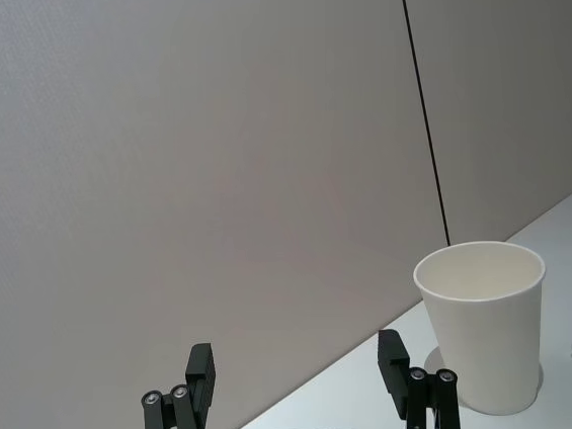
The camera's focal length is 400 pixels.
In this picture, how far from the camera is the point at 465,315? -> 11in
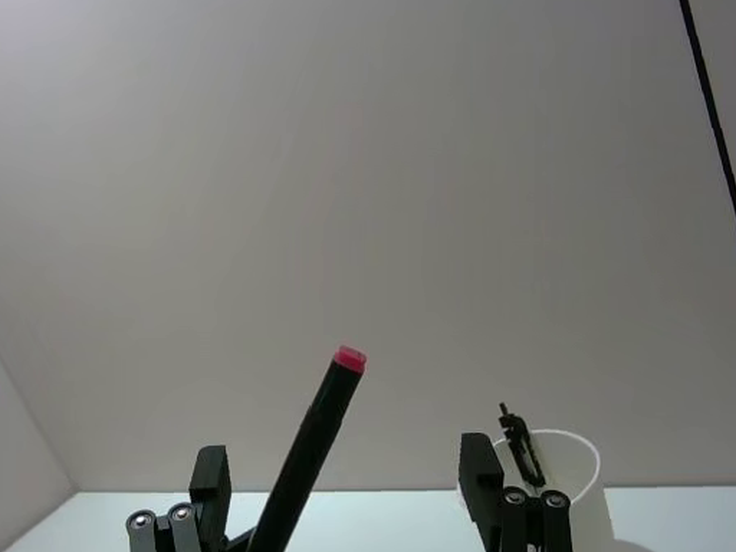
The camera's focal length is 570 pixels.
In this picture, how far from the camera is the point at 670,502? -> 17in
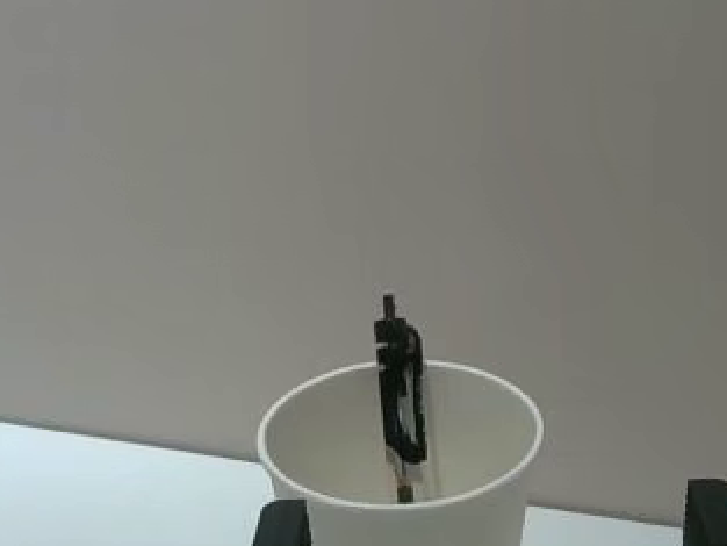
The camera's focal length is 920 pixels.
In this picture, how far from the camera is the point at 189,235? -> 18in
